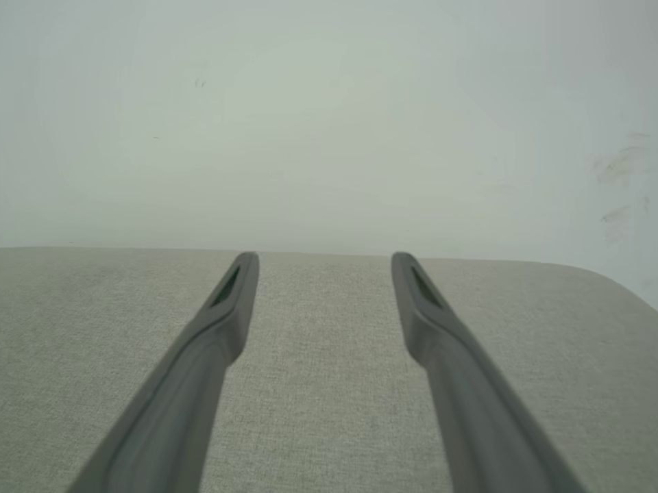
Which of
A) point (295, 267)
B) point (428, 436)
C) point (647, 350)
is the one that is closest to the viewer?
point (428, 436)

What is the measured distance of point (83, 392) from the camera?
0.872ft

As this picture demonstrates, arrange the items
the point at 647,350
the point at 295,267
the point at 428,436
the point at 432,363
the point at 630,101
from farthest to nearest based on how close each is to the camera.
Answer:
the point at 630,101, the point at 295,267, the point at 647,350, the point at 428,436, the point at 432,363

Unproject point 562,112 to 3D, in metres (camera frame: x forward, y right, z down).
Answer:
(0.549, 0.386, -0.222)

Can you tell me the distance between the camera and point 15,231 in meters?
0.75

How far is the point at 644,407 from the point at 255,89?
0.64 m

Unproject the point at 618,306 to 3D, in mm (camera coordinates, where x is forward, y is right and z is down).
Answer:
(391, 341, 71)

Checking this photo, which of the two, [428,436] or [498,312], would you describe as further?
[498,312]

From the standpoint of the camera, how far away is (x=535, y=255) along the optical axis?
2.134 ft

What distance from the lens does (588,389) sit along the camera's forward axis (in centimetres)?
27.6

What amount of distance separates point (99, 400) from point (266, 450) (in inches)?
5.69

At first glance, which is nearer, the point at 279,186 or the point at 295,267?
the point at 295,267

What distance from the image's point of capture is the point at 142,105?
0.61 metres

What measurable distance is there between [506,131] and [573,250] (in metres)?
0.27

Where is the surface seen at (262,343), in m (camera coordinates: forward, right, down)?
(0.316, -0.063, 0.092)

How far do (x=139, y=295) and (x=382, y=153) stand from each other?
44.6 cm

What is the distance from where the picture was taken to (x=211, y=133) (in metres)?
0.61

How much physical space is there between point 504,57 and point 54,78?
2.624ft

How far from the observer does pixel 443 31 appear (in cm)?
51.9

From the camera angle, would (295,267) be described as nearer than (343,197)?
Yes

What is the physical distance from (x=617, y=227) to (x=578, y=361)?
0.46m

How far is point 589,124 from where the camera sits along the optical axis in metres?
0.55

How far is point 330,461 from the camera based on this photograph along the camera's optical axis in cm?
22.2
